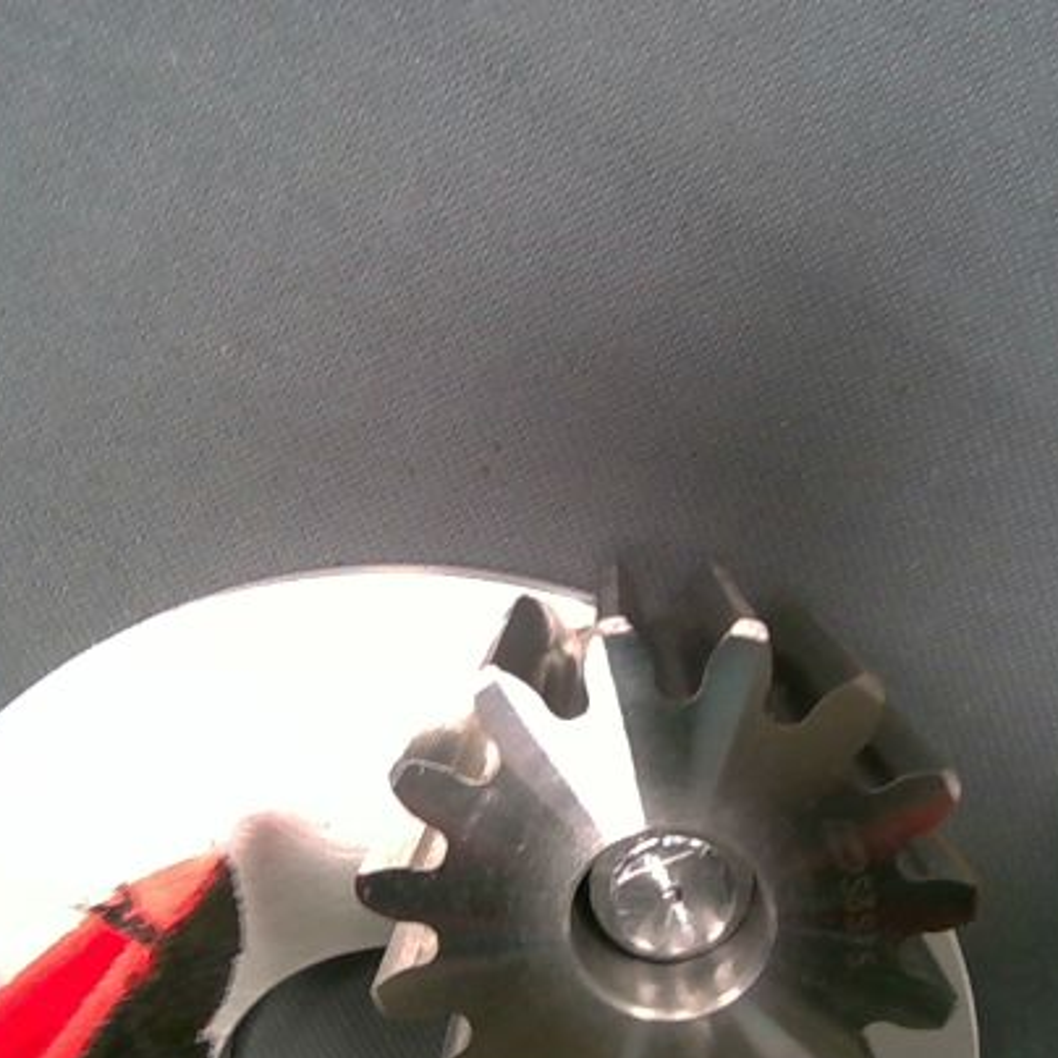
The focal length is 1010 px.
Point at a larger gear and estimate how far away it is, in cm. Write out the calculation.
Pixel: (671, 891)
Edges: (458, 727), (865, 1036)
Size in pixels = sqrt((865 - 458)^2 + (1036 - 727)^2) = 511 px
Physical size: about 4.2 cm
Distance from the camera = focal length * physical size / size in pixels = 1010 * 4.2 / 511 = 8.3 cm
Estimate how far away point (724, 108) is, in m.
0.10
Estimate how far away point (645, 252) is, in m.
0.10
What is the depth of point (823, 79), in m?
0.10
